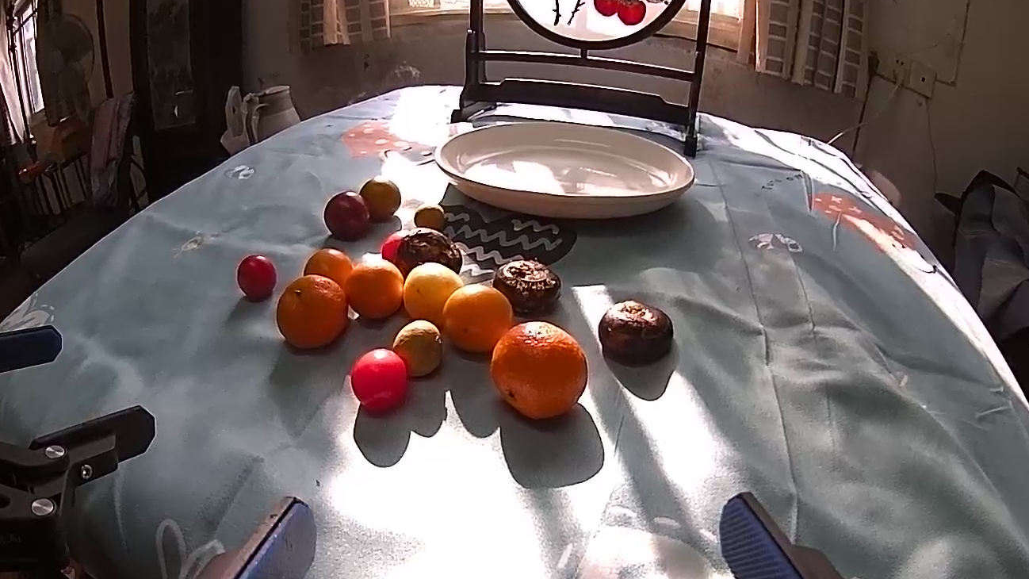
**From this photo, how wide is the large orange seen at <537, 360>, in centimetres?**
4.5 cm

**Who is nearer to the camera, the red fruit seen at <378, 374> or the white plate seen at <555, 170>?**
the red fruit

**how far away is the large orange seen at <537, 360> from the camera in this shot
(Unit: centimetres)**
21.3 cm

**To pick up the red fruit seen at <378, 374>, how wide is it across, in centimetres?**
2.9 cm

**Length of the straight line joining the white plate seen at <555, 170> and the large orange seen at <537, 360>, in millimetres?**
342 mm

